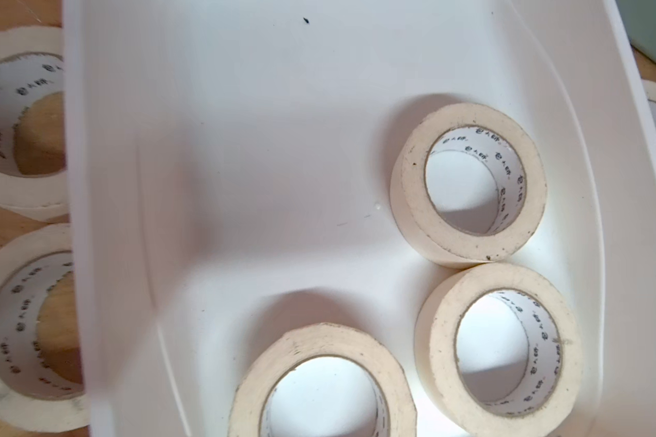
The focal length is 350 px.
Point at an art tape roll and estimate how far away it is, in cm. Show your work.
Location: (467, 127)
Edge pixels: (450, 105), (482, 262)
Apparent size = √((482 - 450)² + (262 - 105)²) = 160 px
Physical size ≈ 11.1 cm
Depth = focal length × physical size / apparent size = 350 × 11.1 / 160 = 24.3 cm
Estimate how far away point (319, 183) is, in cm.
27.0
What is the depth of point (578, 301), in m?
0.282
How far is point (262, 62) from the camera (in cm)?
27.7
